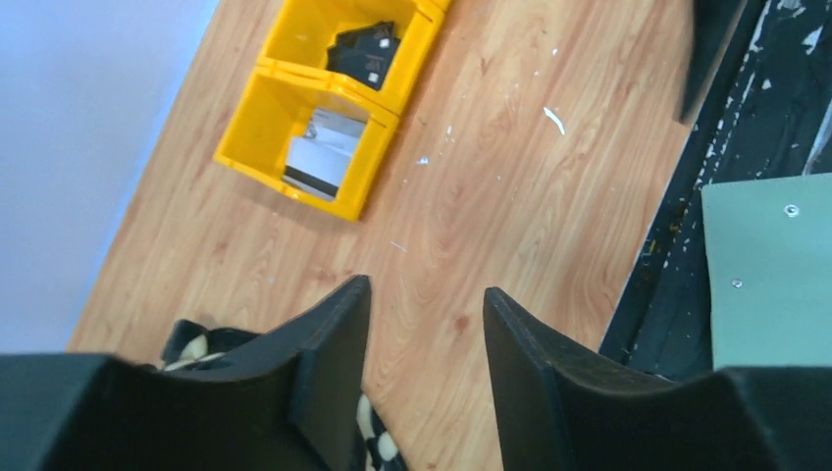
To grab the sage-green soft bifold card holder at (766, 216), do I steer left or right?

right

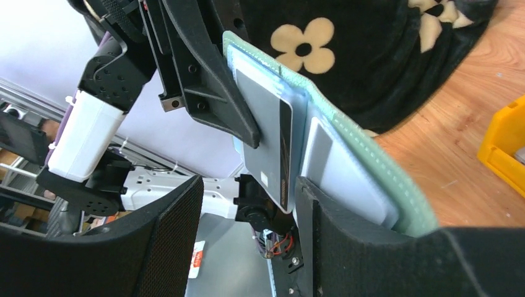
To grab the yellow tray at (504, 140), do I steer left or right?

right

